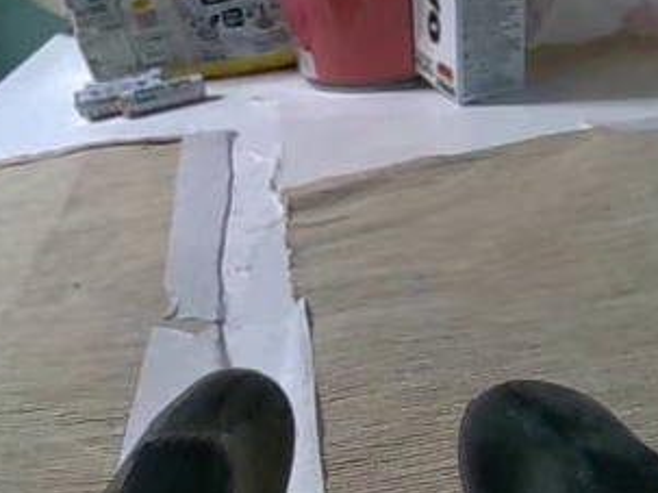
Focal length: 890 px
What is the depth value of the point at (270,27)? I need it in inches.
About 19.9in.

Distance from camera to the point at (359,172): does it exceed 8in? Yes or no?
yes

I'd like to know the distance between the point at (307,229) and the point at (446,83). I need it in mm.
It's about 138mm.

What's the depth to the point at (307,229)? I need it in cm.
Roughly 29.9cm from the viewpoint.

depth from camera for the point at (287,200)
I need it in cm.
I'd say 32.5cm.

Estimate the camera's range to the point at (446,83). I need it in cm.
Depth: 40.3cm.

